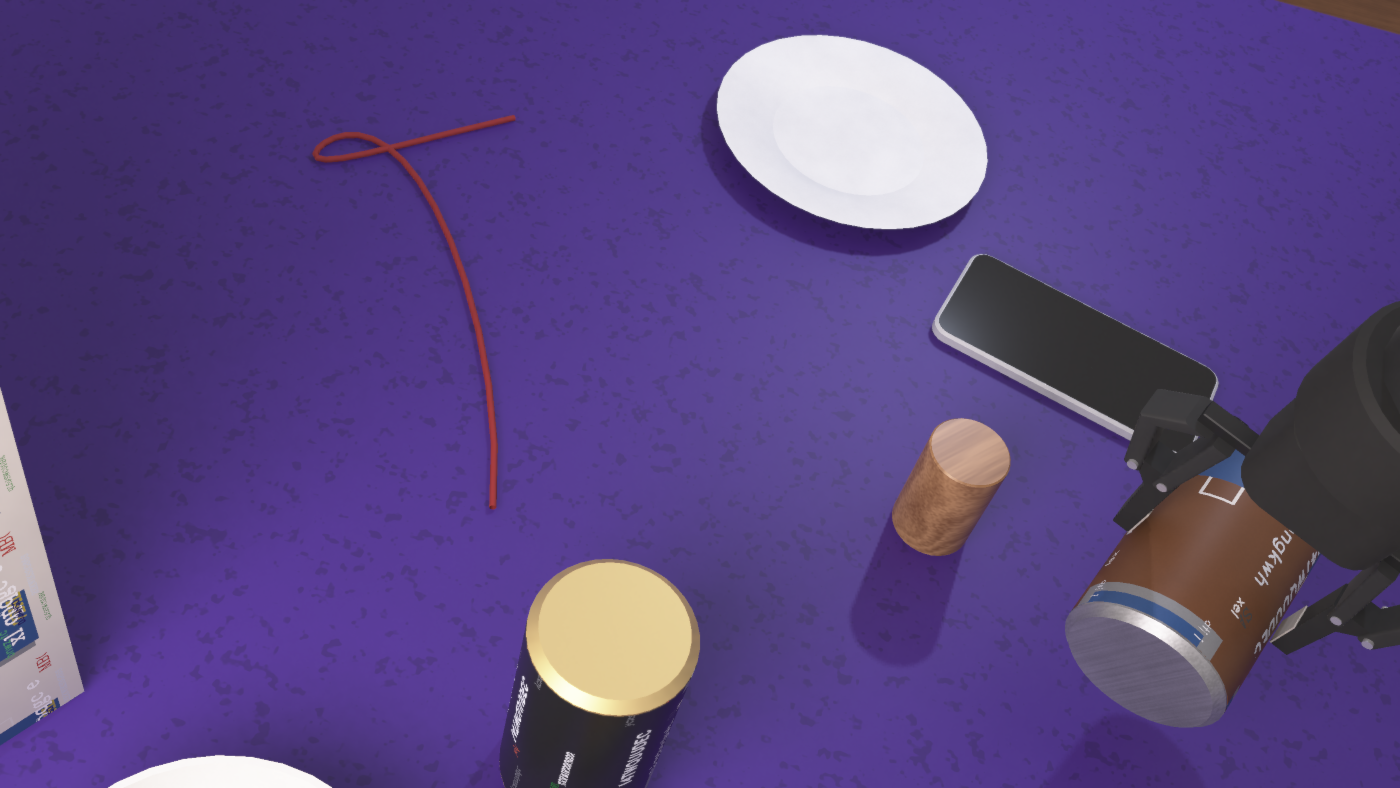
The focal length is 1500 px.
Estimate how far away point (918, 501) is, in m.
0.74
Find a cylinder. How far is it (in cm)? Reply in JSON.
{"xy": [950, 486], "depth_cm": 71.7}
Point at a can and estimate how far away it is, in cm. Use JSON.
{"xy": [1188, 601], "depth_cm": 61.7}
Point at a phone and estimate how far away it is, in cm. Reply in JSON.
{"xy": [1065, 348], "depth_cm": 85.8}
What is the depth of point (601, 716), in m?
0.55
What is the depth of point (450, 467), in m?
0.74
